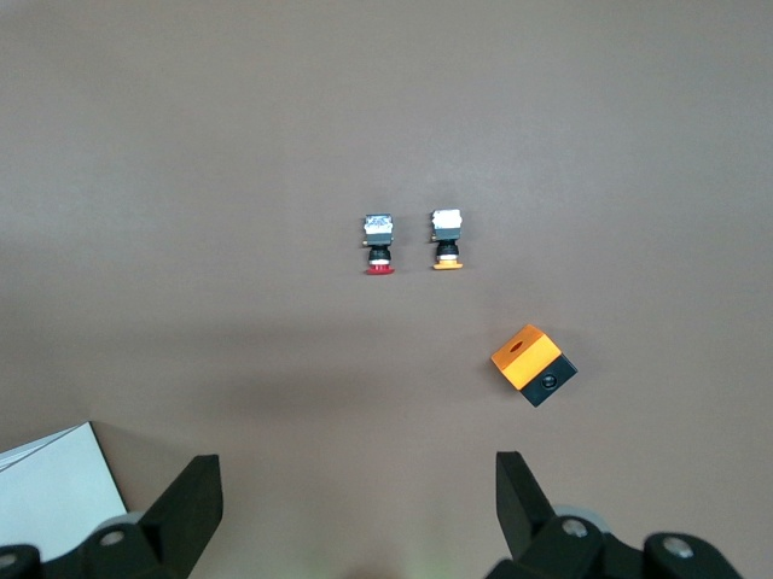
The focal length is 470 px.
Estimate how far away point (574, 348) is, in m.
0.650
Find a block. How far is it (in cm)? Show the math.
Position in the image: (529, 361)
Opposite edges: (511, 339), (556, 390)
Apparent span = sqrt((556 - 511)^2 + (390 - 339)^2) = 68 px
Real span ≈ 8.8 cm
Depth = focal length * real span / apparent span = 470 * 8.8 / 68 = 60.8 cm
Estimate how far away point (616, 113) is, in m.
0.613
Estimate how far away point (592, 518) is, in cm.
67.8
